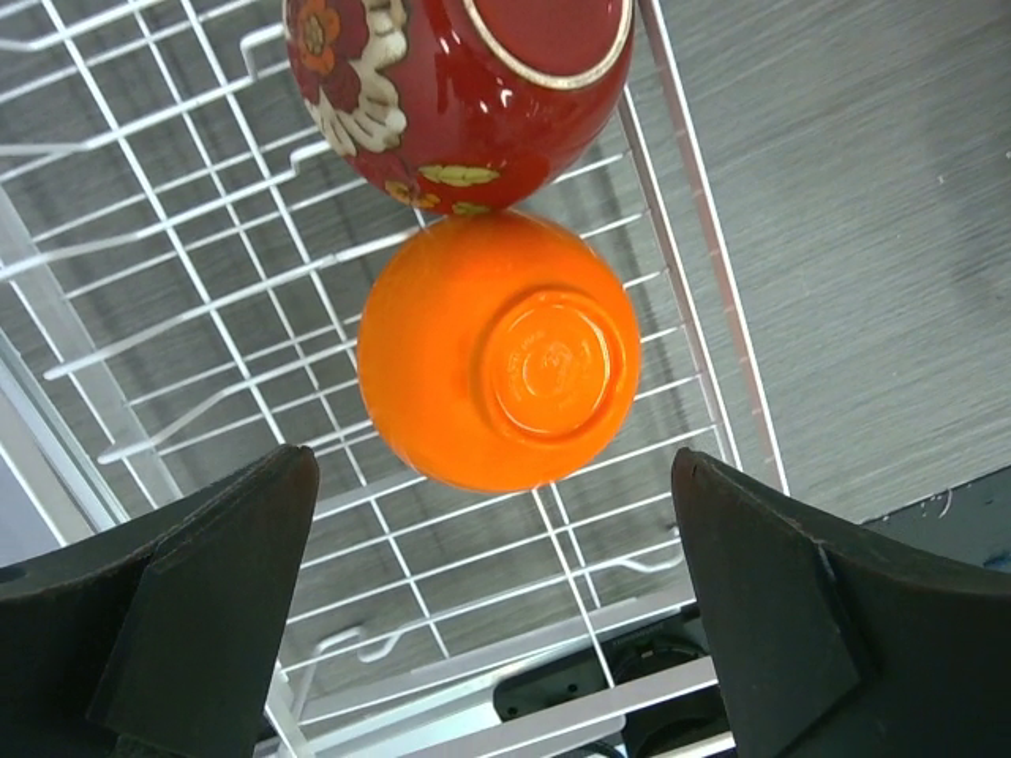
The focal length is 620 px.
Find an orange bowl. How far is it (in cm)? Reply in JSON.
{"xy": [499, 332], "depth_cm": 20.1}
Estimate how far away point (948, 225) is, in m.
0.318
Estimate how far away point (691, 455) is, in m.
0.138
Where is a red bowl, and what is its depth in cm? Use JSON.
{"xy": [458, 103], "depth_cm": 17.1}
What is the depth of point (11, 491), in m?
0.339
